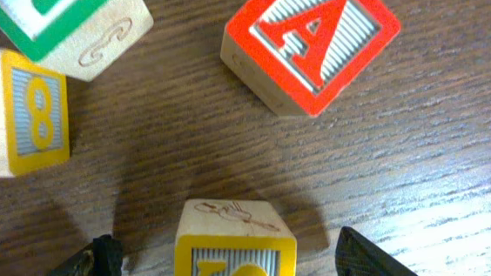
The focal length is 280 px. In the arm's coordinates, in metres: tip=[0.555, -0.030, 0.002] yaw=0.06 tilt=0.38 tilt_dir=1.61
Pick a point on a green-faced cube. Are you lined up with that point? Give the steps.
Green-faced cube: at (70, 17)
Spot straight below the gripper: (215, 249)
Error right in the image ~ -0.034 m
Error up in the image ~ 0.065 m
Image right, in the arm's axes = (cos(yaw), sin(yaw)) = (cos(0.06), sin(0.06)) = (0.998, 0.060)
Image up, in the arm's axes = (-sin(yaw), cos(yaw)) = (-0.060, 0.998)
Move = error right * image right + error up * image up = -0.034 * (0.998, 0.060) + 0.065 * (-0.060, 0.998) = (-0.038, 0.063) m
New position = tip + move = (0.555, -0.030) + (-0.038, 0.063) = (0.517, 0.033) m
Length of the move = sqrt((-0.038)**2 + 0.063**2) = 0.074 m
Lined up (within 0.02 m)? 0.074 >= 0.02, so no
